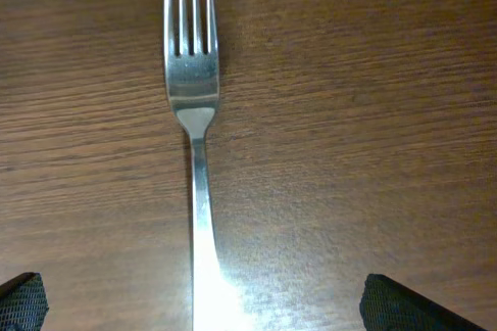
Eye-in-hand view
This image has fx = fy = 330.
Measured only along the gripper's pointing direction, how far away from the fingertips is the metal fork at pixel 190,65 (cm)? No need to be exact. Approx. 9 cm.
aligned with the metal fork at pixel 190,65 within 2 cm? no
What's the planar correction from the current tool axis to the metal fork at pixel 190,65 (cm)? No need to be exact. Left 1 cm, up 5 cm.
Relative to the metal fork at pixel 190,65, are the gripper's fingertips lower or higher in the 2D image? Lower.
